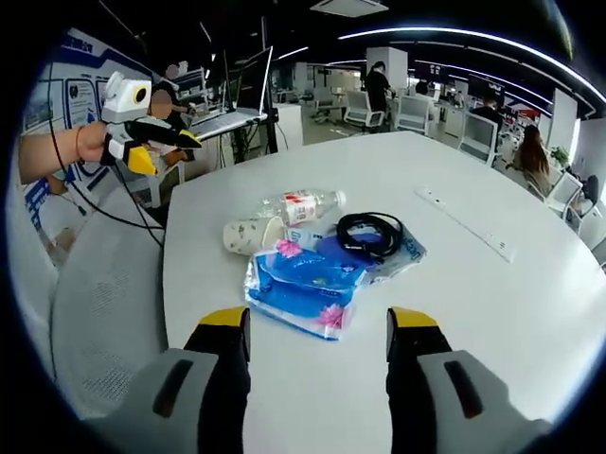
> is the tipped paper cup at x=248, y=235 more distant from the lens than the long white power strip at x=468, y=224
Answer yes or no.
no
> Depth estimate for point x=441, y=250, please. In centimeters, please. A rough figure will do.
30 cm
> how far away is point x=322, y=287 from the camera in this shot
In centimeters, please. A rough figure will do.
22 cm
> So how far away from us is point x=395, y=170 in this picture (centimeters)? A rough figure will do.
54 cm
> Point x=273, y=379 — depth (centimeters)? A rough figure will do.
17 cm
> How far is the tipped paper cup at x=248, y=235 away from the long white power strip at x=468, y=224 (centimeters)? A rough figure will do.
44 cm
